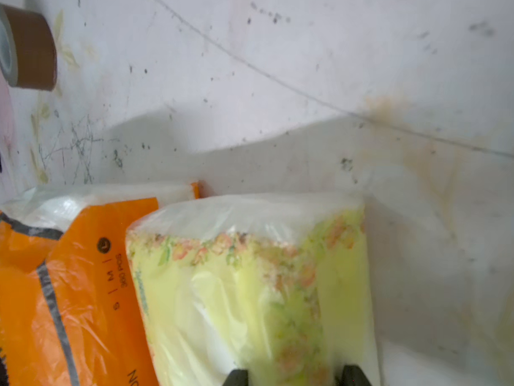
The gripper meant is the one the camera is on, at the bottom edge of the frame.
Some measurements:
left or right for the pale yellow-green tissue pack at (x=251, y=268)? Left.
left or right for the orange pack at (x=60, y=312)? Left.
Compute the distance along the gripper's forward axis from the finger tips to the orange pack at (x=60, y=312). 2.2 cm.
